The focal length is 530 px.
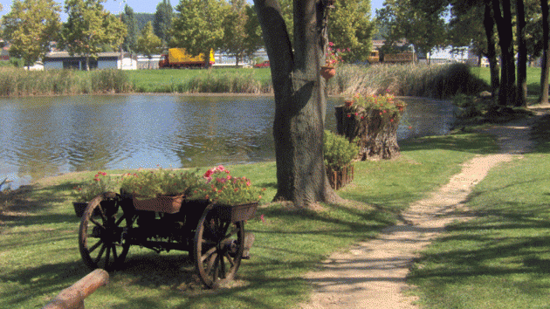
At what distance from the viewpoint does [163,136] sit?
25.5 metres

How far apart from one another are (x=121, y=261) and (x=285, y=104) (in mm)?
3824

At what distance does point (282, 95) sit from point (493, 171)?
7101 millimetres

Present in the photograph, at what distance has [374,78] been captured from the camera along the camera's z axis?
44.4 m

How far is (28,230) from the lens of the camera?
29.7 ft

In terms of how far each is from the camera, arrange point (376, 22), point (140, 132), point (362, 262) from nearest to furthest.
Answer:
point (362, 262), point (140, 132), point (376, 22)

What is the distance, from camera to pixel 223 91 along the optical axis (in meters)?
52.9

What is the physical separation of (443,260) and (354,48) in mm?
65825

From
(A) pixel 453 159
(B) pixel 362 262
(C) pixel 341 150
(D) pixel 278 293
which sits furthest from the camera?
(A) pixel 453 159

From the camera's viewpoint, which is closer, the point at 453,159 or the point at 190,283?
the point at 190,283

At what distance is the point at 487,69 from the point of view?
204 ft

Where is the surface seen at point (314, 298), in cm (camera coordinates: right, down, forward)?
(42, 152, 556)

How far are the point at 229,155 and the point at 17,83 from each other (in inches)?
1410

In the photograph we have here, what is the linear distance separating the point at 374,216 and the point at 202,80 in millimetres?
46345

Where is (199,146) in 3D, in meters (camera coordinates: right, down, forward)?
(-3.23, -0.36, 22.61)

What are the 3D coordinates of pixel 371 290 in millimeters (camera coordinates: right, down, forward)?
(1051, 1479, 5754)

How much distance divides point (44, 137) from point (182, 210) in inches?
871

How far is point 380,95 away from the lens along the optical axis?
1435 centimetres

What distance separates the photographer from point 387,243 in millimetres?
7719

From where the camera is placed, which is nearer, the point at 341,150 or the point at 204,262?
the point at 204,262

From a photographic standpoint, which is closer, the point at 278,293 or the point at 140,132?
the point at 278,293

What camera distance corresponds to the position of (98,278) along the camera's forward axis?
3777 mm

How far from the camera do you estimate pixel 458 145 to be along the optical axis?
1827 centimetres
